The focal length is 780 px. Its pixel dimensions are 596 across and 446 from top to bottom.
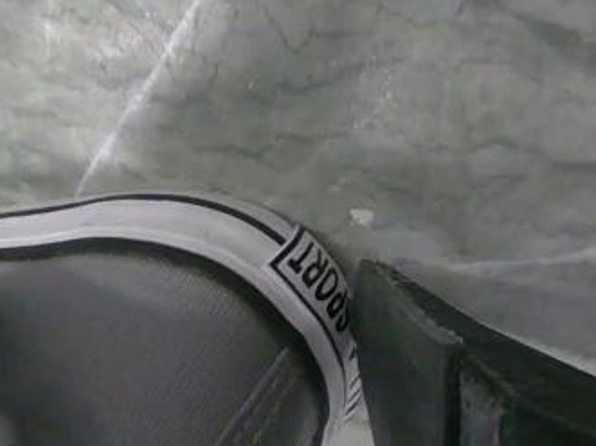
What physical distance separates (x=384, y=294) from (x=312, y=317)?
2.8 cm

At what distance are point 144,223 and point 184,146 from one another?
1.8 cm

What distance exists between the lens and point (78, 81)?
16.0 cm

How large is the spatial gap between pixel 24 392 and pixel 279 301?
5.2cm

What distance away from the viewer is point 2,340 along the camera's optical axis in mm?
152

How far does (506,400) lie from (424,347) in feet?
0.076

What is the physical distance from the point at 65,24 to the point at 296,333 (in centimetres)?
7.7

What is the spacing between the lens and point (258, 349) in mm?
147

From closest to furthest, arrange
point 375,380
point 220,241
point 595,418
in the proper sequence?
point 595,418
point 375,380
point 220,241

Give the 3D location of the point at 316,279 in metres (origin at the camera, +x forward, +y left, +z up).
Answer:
(0.154, -0.003, -0.011)

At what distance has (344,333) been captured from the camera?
0.157 metres

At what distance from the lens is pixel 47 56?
15.9 centimetres

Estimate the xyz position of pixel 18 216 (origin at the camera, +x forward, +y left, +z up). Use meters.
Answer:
(0.182, 0.068, 0.001)

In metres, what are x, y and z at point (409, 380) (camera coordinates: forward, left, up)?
(0.113, -0.015, -0.022)

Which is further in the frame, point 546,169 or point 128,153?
point 128,153

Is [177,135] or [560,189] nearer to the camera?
[560,189]

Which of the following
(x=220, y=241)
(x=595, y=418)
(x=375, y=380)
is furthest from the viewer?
(x=220, y=241)

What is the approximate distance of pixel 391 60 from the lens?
134 millimetres

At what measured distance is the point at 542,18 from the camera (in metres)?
0.122

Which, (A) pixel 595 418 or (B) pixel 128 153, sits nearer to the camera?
(A) pixel 595 418

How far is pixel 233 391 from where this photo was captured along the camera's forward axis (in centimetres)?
14.2

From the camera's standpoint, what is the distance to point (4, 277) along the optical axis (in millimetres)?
160

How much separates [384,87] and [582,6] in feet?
0.108
